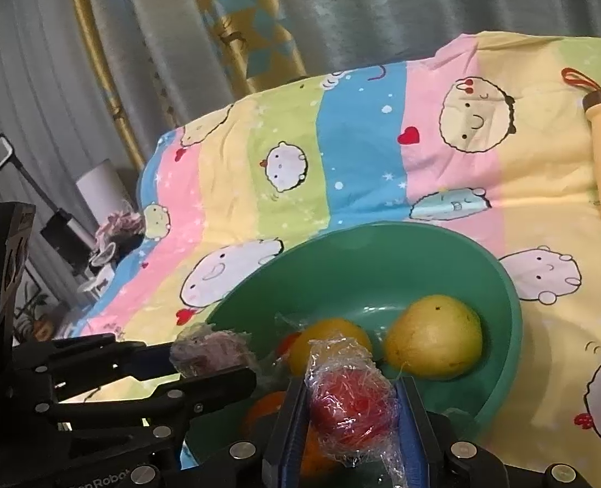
how far away is the spot at pixel column 313, row 225 from the plastic-wrapped red fruit located at column 349, row 402
Use centimeters. A rough figure will do.
41 cm
What distance separates the plastic-wrapped red fruit located at column 349, row 402 from the camera, in centimeters? A rough figure will do.
10 cm
Estimate the distance from the camera to the spot at pixel column 313, row 225. Use centimeters. A rough figure will do.
50 cm
